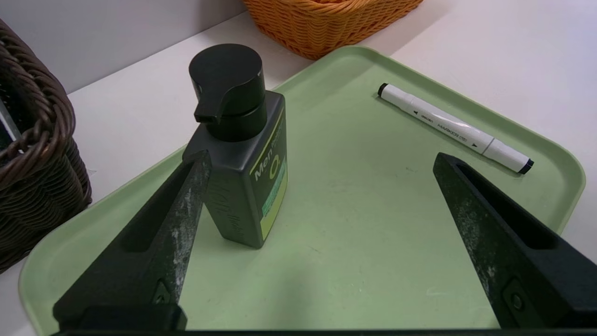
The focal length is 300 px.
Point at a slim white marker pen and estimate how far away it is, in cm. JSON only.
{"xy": [475, 139], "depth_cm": 26.8}
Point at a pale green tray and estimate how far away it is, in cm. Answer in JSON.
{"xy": [361, 265], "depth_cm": 21.6}
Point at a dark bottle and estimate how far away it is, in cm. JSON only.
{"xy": [239, 112], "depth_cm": 13.5}
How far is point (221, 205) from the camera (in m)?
0.174
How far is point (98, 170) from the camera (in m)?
0.267
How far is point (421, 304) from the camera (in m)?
0.200
